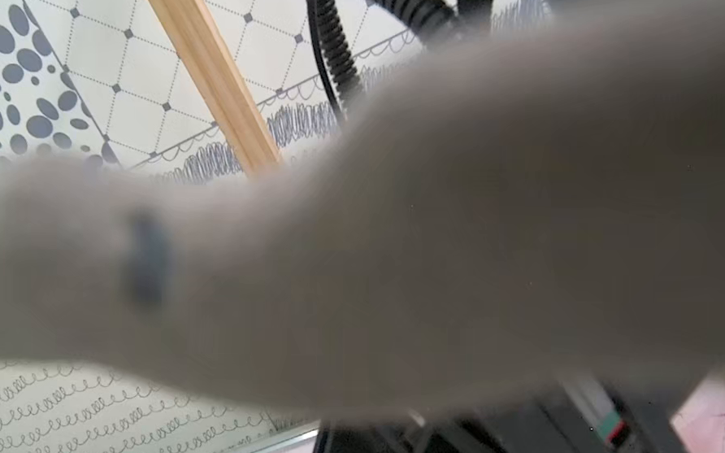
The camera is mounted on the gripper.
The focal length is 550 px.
depth from camera for pixel [223, 120]
Give it in cm.
=> 37.2 centimetres
Give an estimate of the distance between pixel [43, 432] and pixel [126, 151]. Give it in cm.
=> 32.1 centimetres
What depth does the camera see pixel [126, 151] at, in cm?
=> 44.6 centimetres
Pixel [154, 140] to pixel [223, 120], how far, in cm?
=> 10.7 centimetres
camera to pixel [138, 43] distance pls
Give it in cm.
=> 41.8 centimetres
farther from camera: pixel [154, 140] or pixel [158, 448]?
=> pixel [158, 448]
